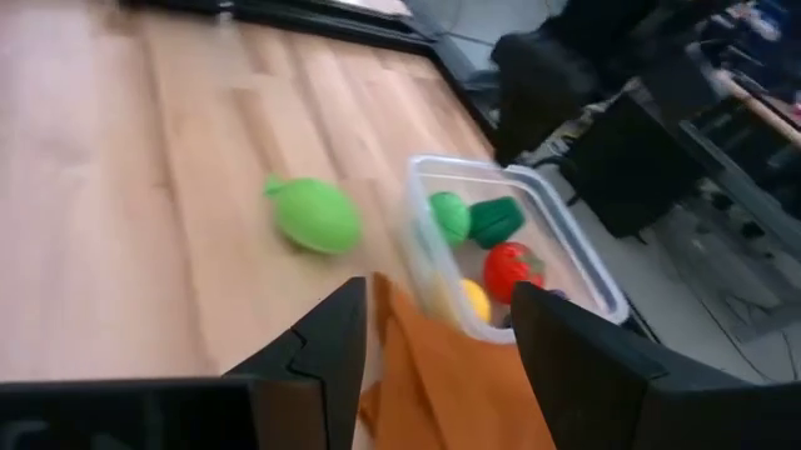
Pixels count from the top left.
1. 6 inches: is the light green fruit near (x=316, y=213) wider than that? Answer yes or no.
no
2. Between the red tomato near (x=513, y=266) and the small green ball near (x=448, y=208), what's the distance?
Roughly 0.073 meters in a straight line.
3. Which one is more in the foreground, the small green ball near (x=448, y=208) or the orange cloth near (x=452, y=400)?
It's the orange cloth.
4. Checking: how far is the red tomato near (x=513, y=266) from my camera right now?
I'd say 0.340 meters.
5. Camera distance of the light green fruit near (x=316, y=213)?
Looks like 0.303 meters.
